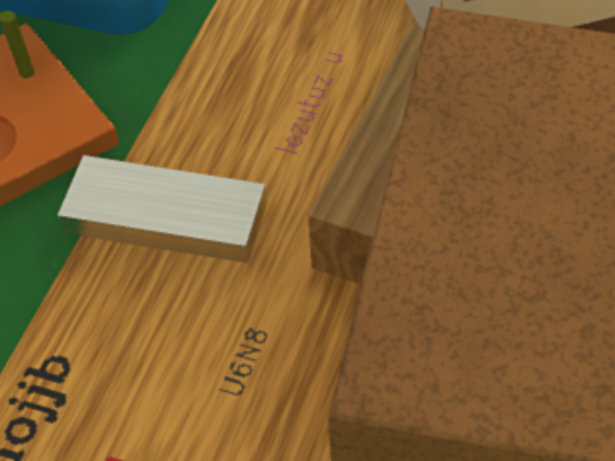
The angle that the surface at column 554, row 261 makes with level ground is 0 deg.
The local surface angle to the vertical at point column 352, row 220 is 88 deg.
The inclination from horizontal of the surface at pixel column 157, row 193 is 0 deg.
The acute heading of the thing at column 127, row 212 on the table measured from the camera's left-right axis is 13 deg.
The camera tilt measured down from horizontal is 53 deg.
